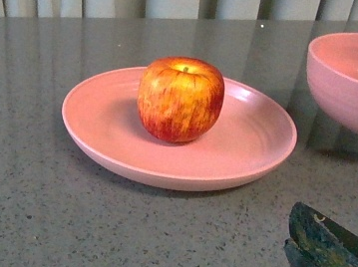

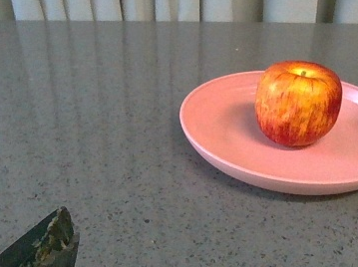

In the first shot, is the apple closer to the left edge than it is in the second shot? Yes.
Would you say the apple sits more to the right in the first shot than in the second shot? No.
